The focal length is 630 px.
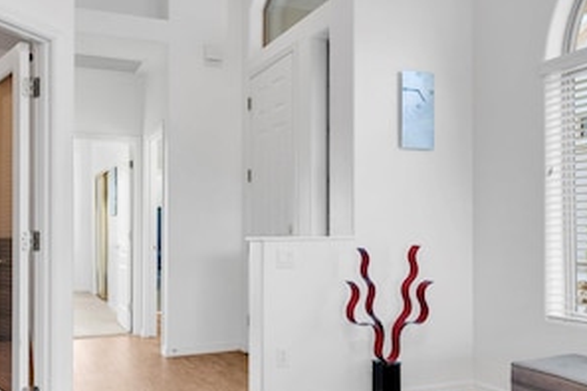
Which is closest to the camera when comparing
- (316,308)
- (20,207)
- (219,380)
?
(20,207)

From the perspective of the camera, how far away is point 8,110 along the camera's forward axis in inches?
134

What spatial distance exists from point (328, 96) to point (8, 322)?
271 centimetres

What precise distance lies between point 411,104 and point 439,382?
185cm

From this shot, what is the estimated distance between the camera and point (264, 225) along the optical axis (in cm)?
534

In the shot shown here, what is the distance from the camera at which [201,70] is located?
5.74 m

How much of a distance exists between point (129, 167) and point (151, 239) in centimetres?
114

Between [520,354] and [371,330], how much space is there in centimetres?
93

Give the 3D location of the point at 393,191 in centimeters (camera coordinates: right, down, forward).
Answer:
(64, -2, 407)

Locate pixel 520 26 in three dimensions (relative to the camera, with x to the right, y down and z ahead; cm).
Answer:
(141, -105, 401)

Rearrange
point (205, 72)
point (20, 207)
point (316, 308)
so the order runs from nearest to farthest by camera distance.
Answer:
point (20, 207)
point (316, 308)
point (205, 72)

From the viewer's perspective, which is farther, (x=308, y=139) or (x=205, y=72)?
(x=205, y=72)

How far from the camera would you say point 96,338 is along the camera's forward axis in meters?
6.25

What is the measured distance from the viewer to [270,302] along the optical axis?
3.67 m

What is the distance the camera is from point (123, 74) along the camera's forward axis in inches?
266

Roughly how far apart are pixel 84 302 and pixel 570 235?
24.7ft

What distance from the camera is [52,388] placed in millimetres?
3044

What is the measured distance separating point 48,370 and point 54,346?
0.39 feet

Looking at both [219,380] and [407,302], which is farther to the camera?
[219,380]

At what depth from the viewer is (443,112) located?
426cm

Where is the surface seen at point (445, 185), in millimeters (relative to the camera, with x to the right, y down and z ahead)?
(1013, -60, 4243)

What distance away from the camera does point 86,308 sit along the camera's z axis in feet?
28.3

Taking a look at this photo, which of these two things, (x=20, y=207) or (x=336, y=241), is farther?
(x=336, y=241)
